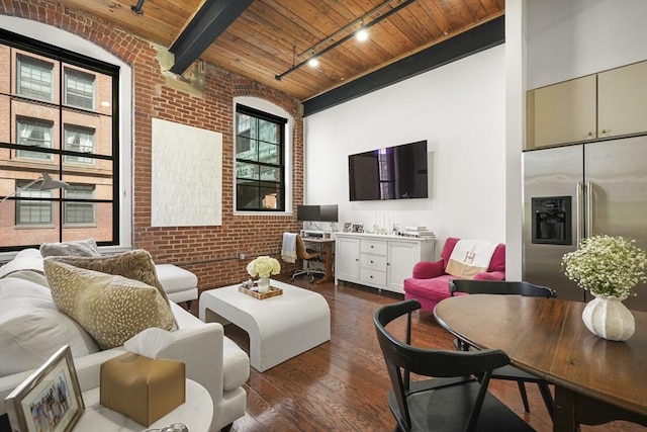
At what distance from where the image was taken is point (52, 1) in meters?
3.20

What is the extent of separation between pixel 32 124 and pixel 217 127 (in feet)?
6.92

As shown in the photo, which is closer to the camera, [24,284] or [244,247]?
[24,284]

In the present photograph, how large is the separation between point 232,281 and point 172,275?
1.53m

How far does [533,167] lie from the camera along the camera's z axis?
2.68 m

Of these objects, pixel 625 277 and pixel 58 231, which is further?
pixel 58 231

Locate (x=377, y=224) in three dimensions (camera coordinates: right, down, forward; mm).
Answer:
(878, 131, 4715)

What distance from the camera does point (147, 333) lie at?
862 millimetres

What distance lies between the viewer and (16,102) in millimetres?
3201

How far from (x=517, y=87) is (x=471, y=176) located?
1.15 meters

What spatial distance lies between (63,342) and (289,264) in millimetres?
4524

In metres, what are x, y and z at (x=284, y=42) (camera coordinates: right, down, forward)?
(-0.53, -2.35, 3.94)

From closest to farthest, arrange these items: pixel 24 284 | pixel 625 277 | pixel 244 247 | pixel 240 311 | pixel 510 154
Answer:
pixel 625 277 → pixel 24 284 → pixel 240 311 → pixel 510 154 → pixel 244 247

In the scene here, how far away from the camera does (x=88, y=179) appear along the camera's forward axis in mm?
3662

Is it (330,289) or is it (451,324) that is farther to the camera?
(330,289)

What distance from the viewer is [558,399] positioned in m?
0.92

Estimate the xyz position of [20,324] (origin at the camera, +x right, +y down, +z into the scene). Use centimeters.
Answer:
(-103, 37, 98)

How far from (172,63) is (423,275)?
4.40 metres

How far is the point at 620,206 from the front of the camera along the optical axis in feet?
7.57

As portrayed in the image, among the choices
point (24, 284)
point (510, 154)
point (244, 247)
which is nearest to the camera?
point (24, 284)

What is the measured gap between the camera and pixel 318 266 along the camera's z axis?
5.52 metres

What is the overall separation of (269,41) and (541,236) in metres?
3.92

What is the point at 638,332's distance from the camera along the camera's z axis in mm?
1167
